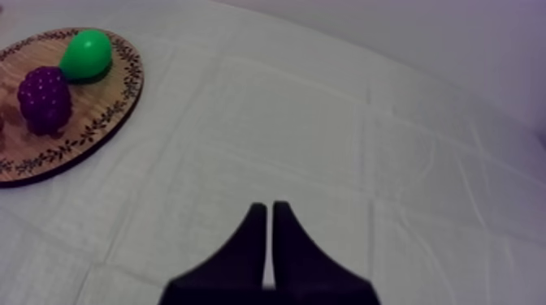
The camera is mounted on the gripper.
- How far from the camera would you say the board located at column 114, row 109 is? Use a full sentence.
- Seen from the camera, the board located at column 114, row 109 lies at a depth of 0.329 m.
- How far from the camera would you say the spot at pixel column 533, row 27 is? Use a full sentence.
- Seen from the camera, the spot at pixel column 533, row 27 lies at a depth of 0.497 m.
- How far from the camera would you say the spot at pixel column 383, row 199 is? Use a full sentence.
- Seen from the camera, the spot at pixel column 383, row 199 lies at a depth of 0.350 m.
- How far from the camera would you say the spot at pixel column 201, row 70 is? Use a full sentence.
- Seen from the camera, the spot at pixel column 201, row 70 lies at a depth of 0.423 m.
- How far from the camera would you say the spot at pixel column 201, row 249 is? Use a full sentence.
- Seen from the camera, the spot at pixel column 201, row 249 lies at a depth of 0.259 m.
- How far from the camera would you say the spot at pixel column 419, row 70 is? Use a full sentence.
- Seen from the camera, the spot at pixel column 419, row 70 lies at a depth of 0.604 m.
